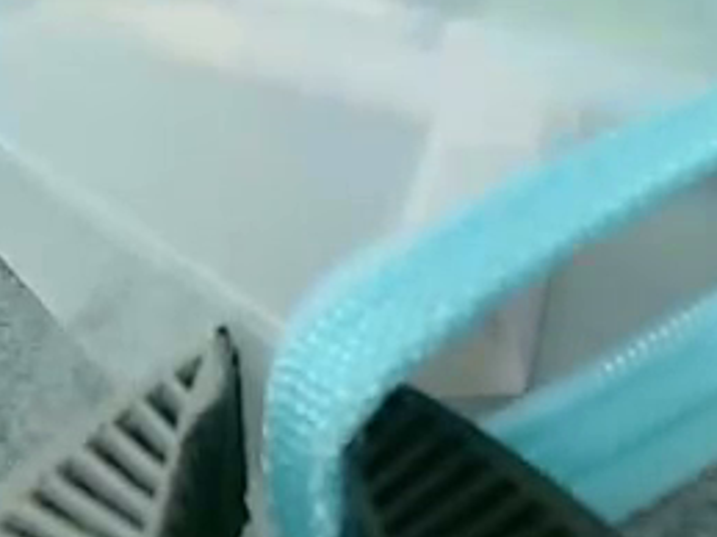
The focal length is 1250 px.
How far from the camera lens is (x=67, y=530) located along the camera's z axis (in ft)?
0.329

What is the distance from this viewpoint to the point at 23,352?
0.233 metres

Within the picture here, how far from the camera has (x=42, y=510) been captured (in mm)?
102

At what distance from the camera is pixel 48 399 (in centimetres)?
22.6

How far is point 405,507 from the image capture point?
0.339 ft

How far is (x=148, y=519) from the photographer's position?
0.101 meters
